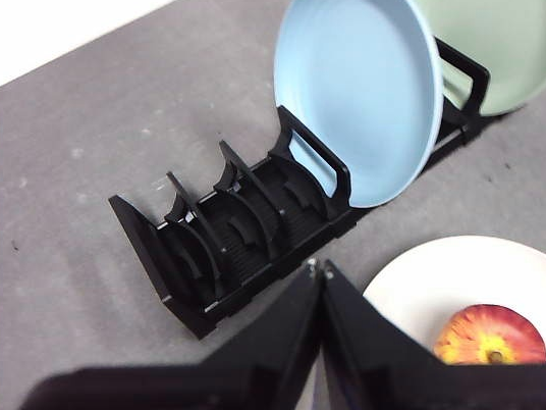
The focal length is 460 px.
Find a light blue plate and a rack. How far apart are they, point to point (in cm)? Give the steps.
Light blue plate: pixel (359, 74), depth: about 40.0 cm
Rack: pixel (207, 258), depth: about 40.8 cm
Gap across the image: about 20.8 cm
Depth gap = 40.8 - 40.0 = 0.8 cm
Total distance = sqrt(gap across the image^2 + depth gap^2) = sqrt(20.8^2 + 0.8^2) = 20.8 cm
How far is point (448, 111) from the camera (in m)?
0.457
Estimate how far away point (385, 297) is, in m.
0.367
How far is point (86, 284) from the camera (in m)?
0.439
